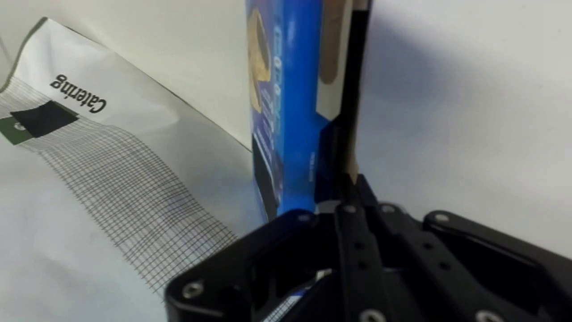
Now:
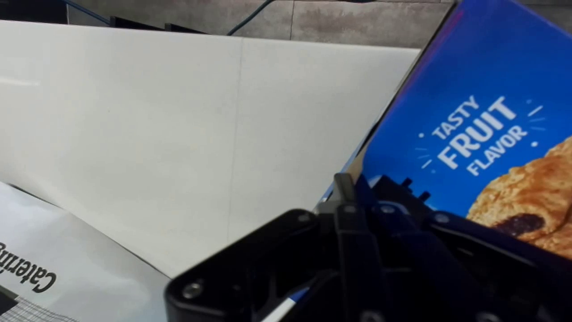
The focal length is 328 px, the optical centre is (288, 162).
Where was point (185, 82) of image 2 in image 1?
out of view
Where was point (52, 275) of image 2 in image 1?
[103, 101]
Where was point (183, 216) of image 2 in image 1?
[205, 51]
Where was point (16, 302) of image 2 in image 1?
[77, 118]
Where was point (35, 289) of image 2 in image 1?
[91, 110]
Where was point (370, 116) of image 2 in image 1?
out of view
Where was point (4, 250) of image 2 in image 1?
[66, 81]
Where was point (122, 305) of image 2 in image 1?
[155, 123]
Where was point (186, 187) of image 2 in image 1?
[206, 19]
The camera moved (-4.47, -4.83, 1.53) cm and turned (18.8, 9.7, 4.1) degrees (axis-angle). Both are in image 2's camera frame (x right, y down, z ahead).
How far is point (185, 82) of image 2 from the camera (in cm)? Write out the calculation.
Match in image 1: out of view, so can't triangulate
Depth by eye ≈ 29.6 cm
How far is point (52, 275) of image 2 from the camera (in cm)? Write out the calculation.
Match in image 1: (103, 101)
Lens distortion: small
With the camera's turn undone = (103, 101) rotated by (-18.8, -9.7, -4.1) degrees = (21, 226)
Disparity in y = 226 − 275 = -49 px
Pixels from centre = 226 − 162 = 64 px
Depth = (focal length × move down − pixels from centre × move ahead) ÷ disparity = (328 × (-4.83) − 64 × 1.53) ÷ (-49) = (-1584.24 − 97.92) ÷ (-49) = -1682.16 ÷ (-49) = 34.3 cm
